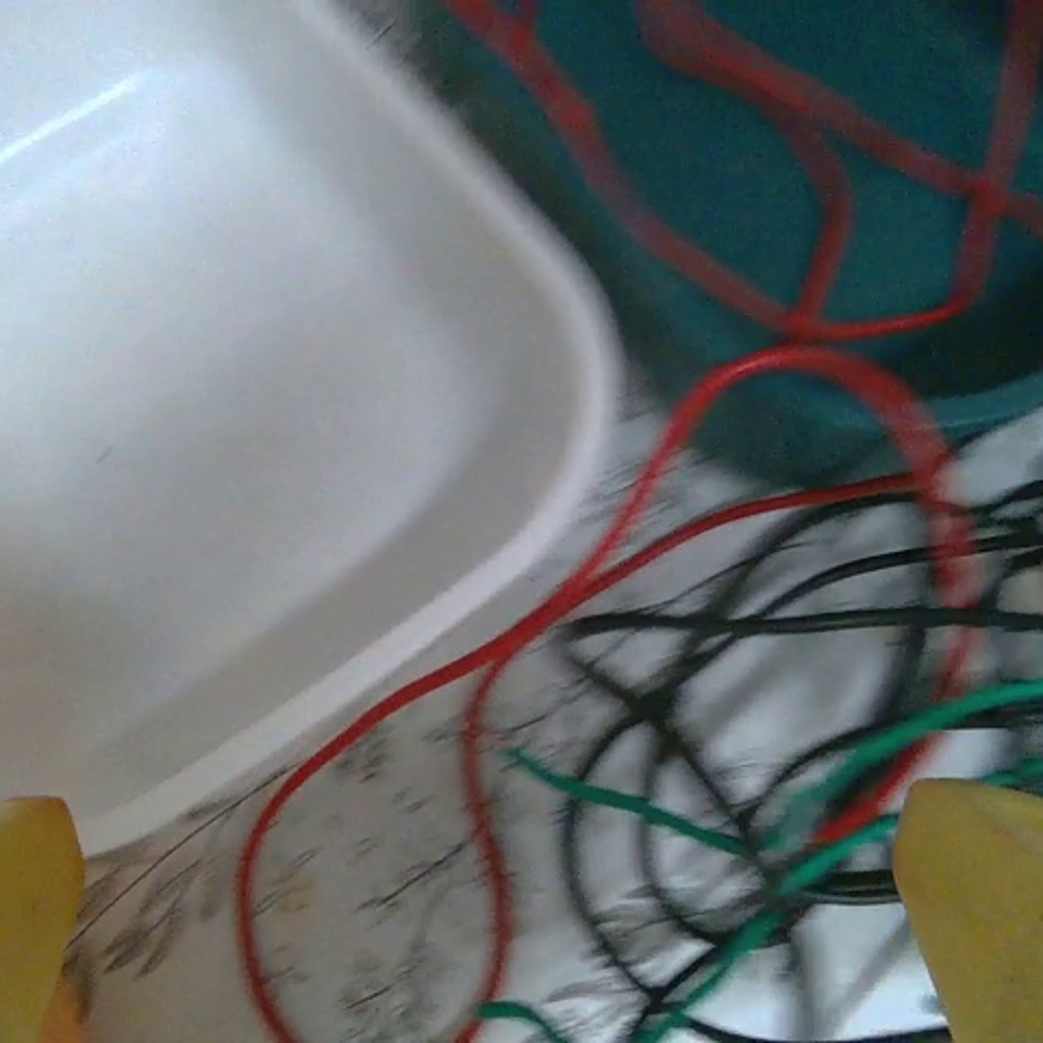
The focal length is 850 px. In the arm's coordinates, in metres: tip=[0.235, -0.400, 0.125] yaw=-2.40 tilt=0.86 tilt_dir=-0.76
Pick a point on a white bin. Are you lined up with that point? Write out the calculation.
White bin: at (157, 413)
Going straight down, the gripper lands at: (522, 856)
Gap right in the picture ≈ -0.099 m
Gap up in the picture ≈ 0.116 m
Picture right, in the arm's axes = (cos(yaw), sin(yaw)) = (cos(-2.40), sin(-2.40)) = (-0.737, -0.675)
Picture up, in the arm's axes = (-sin(yaw), cos(yaw)) = (0.675, -0.737)
Move = gap right × picture right + gap up × picture up = -0.099 × (-0.737, -0.675) + 0.116 × (0.675, -0.737) = (0.151, -0.019) m
Goal = tip + move = (0.235, -0.400) + (0.151, -0.019) = (0.386, -0.419) m
Distance to move = √(0.151² + (-0.019)²) = 0.152 m
Lined up (within 0.02 m)? 0.152 ≥ 0.02, so no
